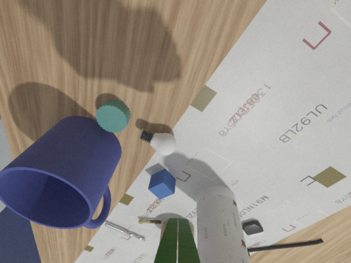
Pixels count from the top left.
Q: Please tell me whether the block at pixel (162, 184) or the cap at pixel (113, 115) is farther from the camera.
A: The block
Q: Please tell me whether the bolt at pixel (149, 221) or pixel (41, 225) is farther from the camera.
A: Pixel (41, 225)
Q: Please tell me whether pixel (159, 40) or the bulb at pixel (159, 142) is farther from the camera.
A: The bulb at pixel (159, 142)
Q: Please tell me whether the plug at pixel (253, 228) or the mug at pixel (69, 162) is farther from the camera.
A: The plug
